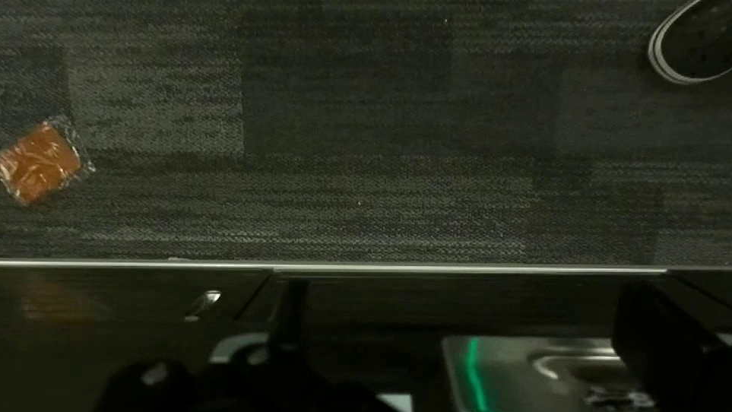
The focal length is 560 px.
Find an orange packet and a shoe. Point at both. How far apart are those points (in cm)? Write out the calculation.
Orange packet: pixel (39, 160), depth ≈ 99.2 cm
Shoe: pixel (708, 38), depth ≈ 82.8 cm
Offset in the image plane ≈ 109.7 cm
Depth offset = 99.2 - 82.8 = 16.4 cm
Distance = sqrt(offset in the image plane^2 + depth offset^2) = sqrt(109.7^2 + 16.4^2) = 110.9 cm
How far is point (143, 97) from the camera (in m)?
0.96
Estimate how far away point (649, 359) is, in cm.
14.3
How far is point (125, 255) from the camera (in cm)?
102.0
